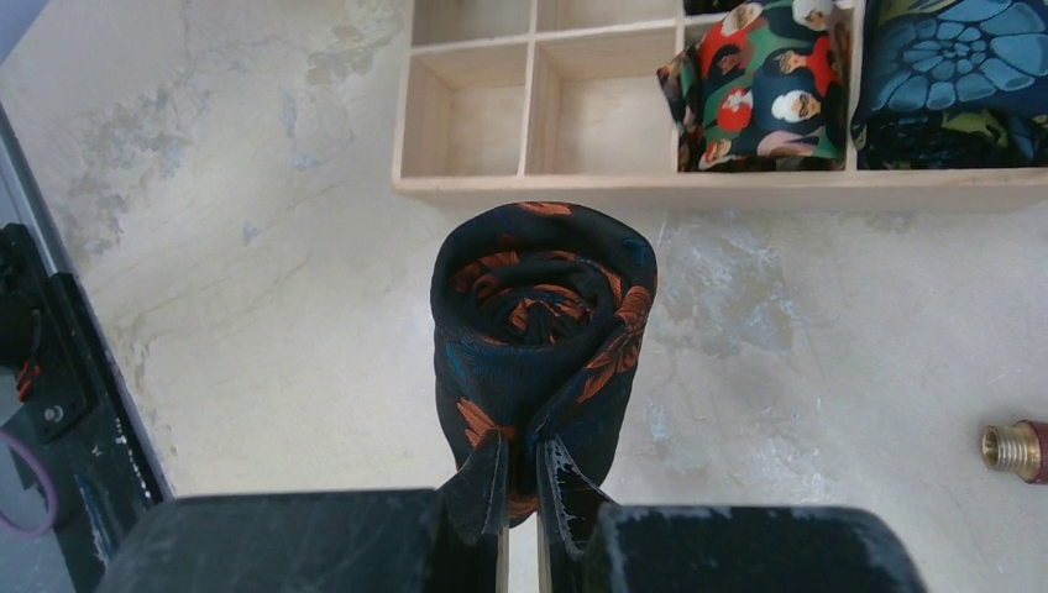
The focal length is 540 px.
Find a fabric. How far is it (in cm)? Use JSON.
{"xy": [544, 274], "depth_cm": 16.9}
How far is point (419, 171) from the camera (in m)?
0.327
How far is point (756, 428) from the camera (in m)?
0.285
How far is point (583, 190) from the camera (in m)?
0.273
